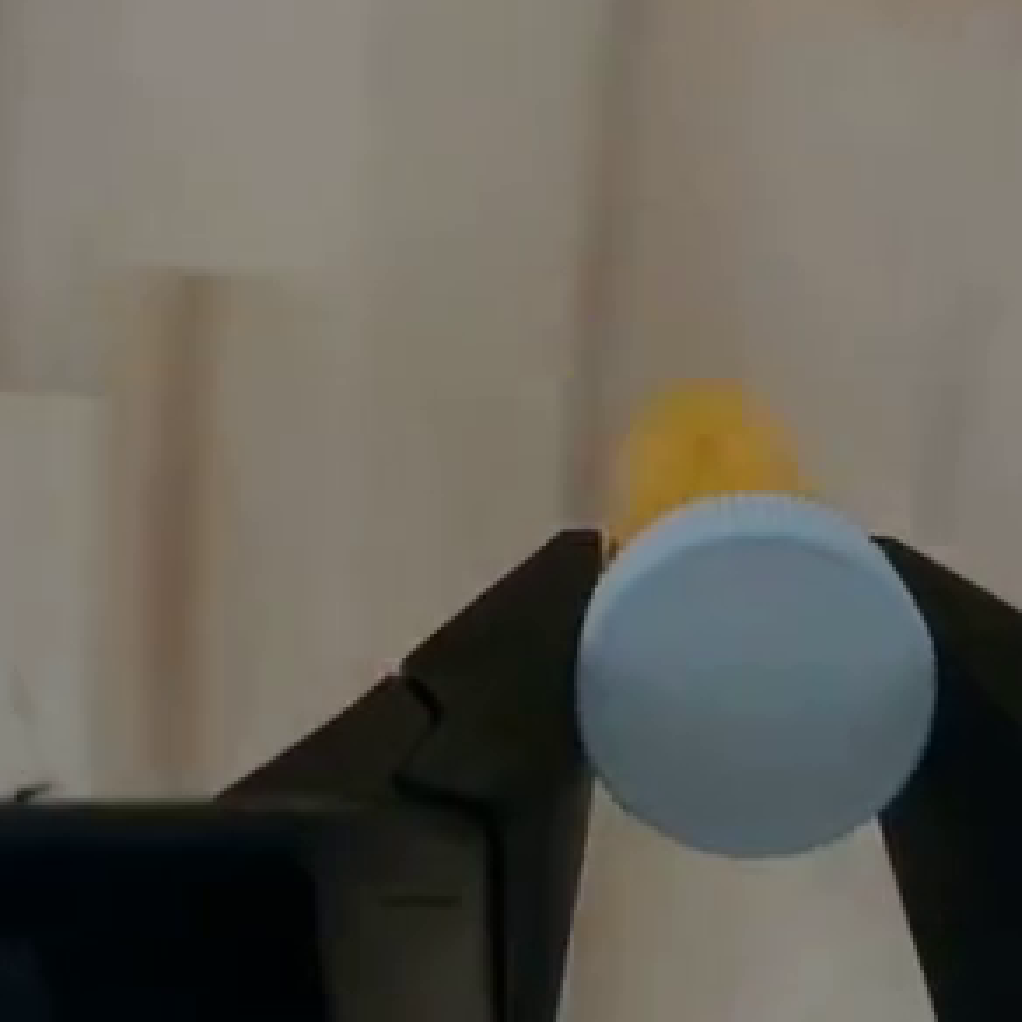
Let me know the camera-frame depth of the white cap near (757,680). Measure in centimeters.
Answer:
7.9 cm
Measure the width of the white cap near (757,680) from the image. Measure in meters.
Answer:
0.025 m
